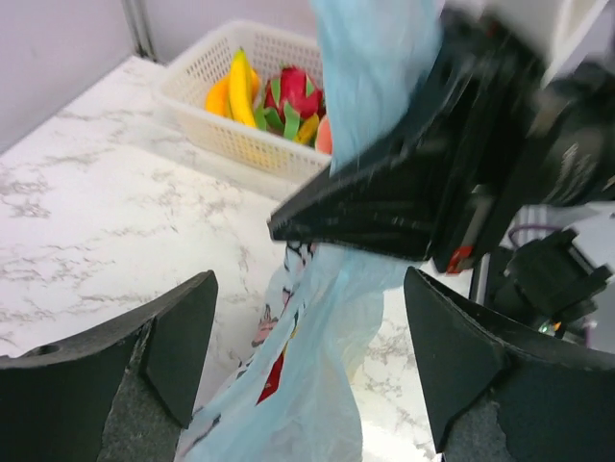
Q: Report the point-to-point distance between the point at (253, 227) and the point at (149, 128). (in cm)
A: 26.3
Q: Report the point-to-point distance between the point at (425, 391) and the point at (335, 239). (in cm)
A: 8.3
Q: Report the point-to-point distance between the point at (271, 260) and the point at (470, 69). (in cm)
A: 40.9
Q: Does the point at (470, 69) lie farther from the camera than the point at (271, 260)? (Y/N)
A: N.
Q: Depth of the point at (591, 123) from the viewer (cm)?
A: 14.4
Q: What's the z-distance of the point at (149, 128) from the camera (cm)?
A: 61.8
